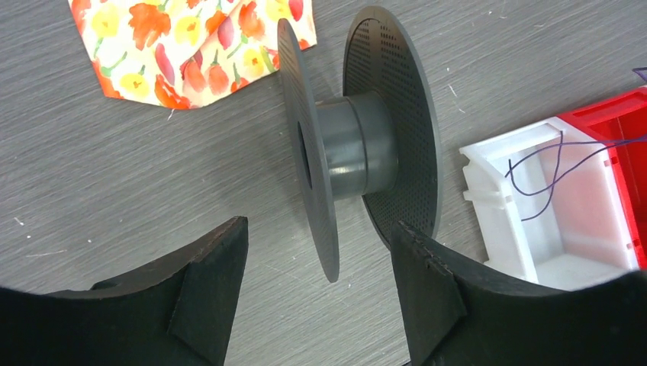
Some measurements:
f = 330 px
If a hook dragged the cloth at (178, 51) horizontally until it reached the nearer side edge of the picture, would it move right or left? Answer: Left
If you read the photo like a line of Hebrew text, does the red plastic bin at (600, 120) come before or after the middle? Answer: Before
